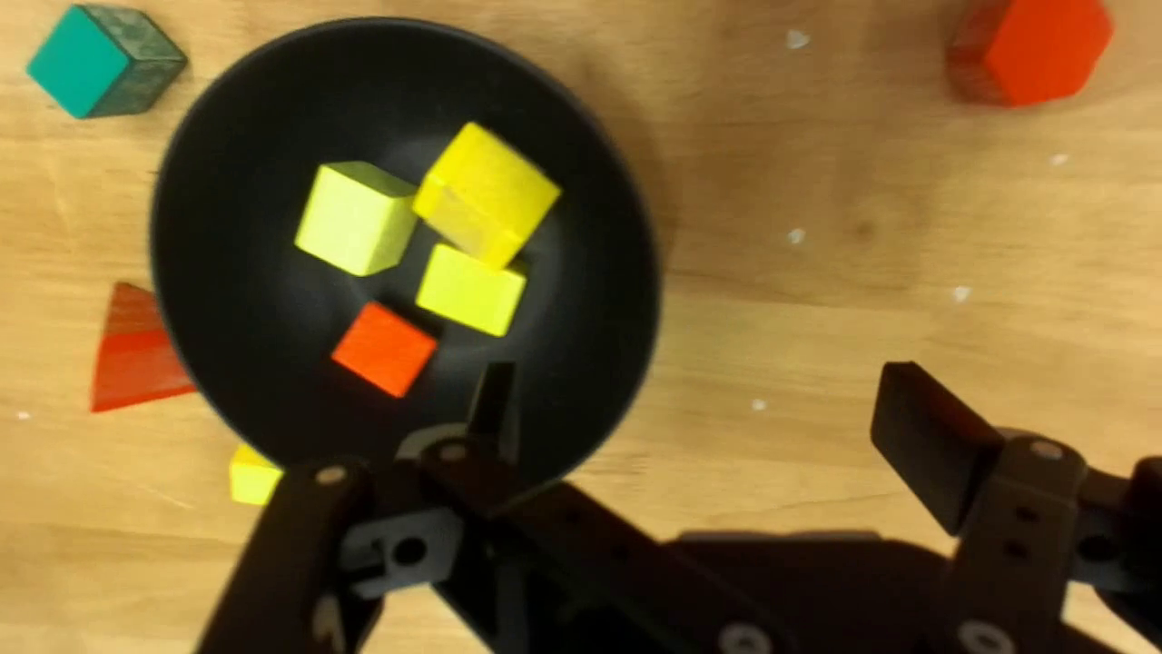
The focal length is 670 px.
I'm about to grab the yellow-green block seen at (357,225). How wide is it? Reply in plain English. Approximately 40 millimetres.
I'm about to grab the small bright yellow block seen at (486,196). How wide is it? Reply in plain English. Approximately 40 millimetres.
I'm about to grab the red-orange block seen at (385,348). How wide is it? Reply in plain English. Approximately 33 millimetres.
